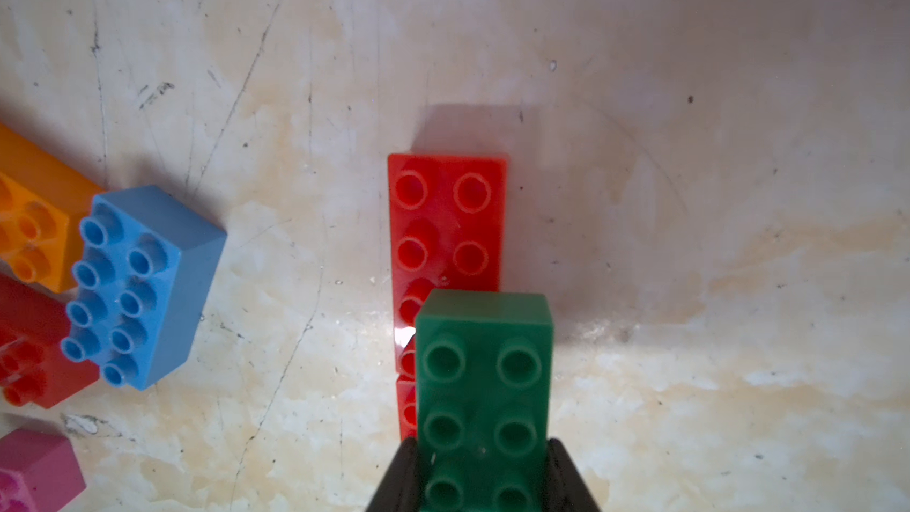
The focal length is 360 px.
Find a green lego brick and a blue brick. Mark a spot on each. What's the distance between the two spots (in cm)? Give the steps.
Green lego brick: at (483, 334), depth ≈ 8.1 cm
Blue brick: at (143, 273), depth ≈ 11.5 cm
Difference in the image plane ≈ 10.8 cm
Depth difference = 11.5 − 8.1 = 3.4 cm
Distance = √(difference in the image plane² + depth difference²) = √(10.8² + 3.4²) = 11.3 cm
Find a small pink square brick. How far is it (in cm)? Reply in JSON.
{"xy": [40, 481], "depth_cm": 17.3}
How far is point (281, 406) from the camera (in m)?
0.155
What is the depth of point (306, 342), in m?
0.143
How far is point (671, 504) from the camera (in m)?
0.140
